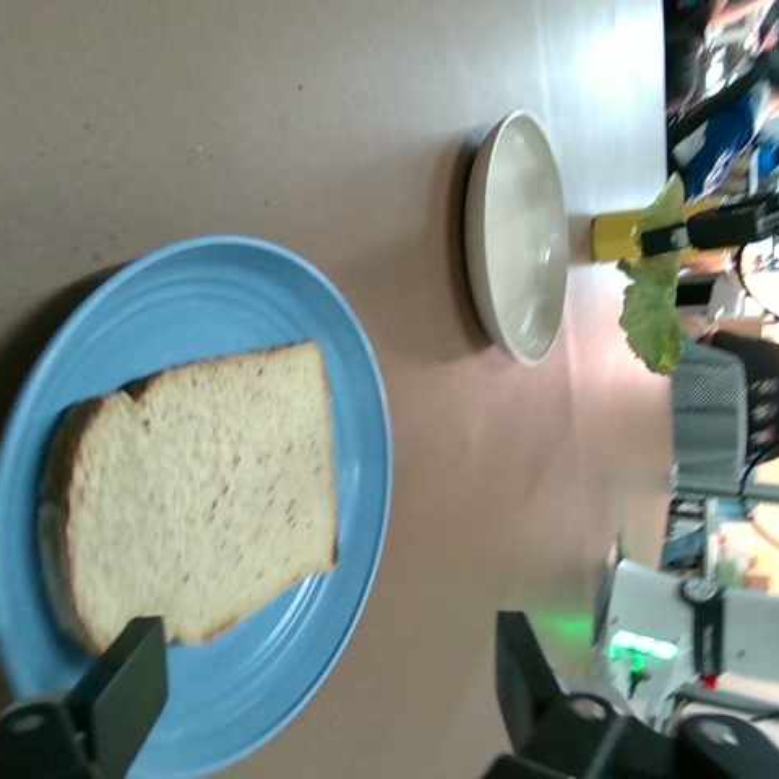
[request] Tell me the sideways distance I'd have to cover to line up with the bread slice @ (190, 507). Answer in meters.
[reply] 0.06 meters left
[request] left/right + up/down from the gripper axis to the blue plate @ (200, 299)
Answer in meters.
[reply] 0.06 meters left; 0.09 meters up
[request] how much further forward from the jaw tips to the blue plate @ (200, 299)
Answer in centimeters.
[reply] 9 centimeters
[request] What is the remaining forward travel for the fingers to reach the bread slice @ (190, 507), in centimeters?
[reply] 6 centimeters
